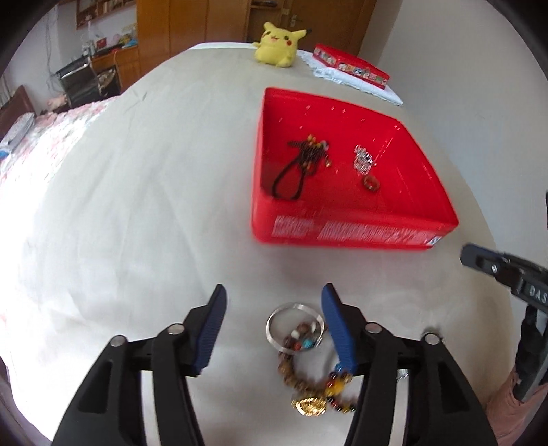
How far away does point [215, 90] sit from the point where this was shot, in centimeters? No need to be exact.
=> 36
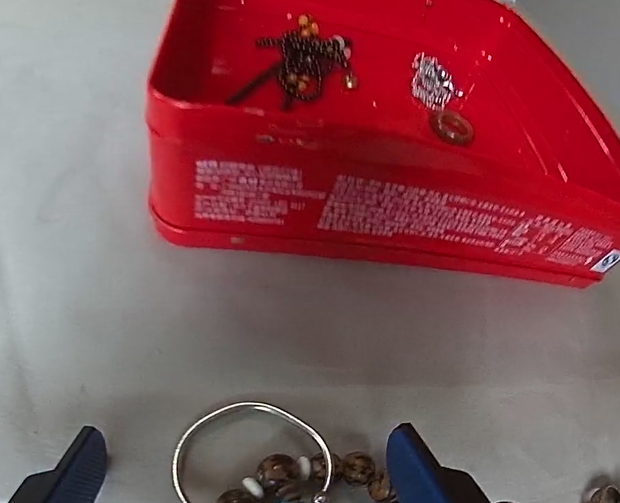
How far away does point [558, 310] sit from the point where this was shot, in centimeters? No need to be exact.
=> 20
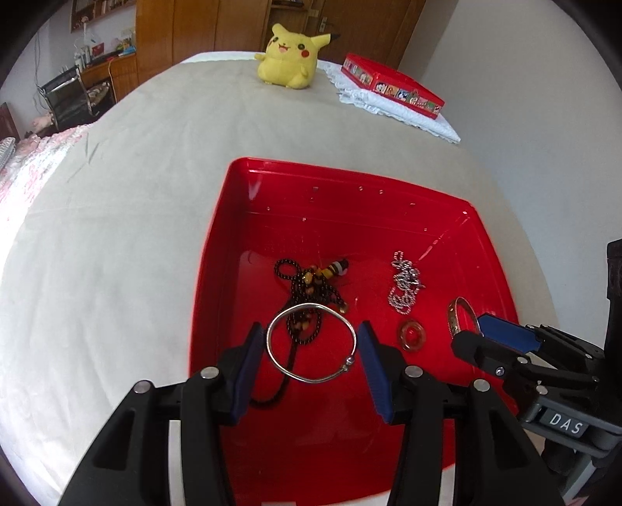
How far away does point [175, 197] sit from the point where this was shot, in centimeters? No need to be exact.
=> 22
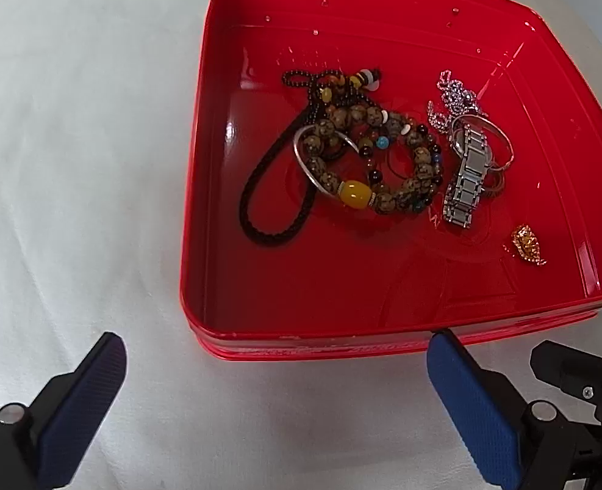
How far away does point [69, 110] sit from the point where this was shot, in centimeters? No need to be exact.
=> 19
